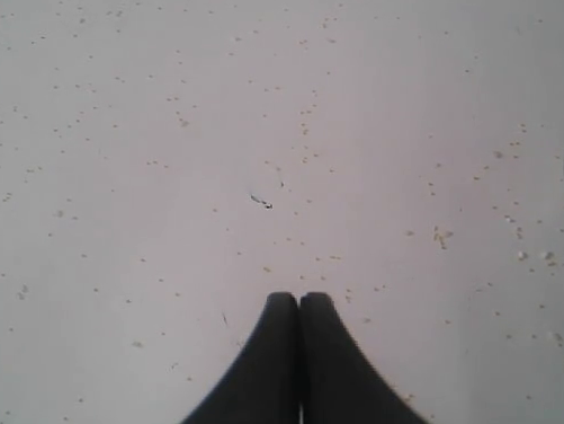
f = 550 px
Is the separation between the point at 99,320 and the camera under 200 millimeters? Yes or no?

no

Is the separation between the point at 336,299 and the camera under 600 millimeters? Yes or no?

yes

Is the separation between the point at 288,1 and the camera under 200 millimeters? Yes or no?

no

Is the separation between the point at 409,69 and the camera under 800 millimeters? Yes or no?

yes

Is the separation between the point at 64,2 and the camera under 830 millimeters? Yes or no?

yes

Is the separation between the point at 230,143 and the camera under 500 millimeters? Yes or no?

yes

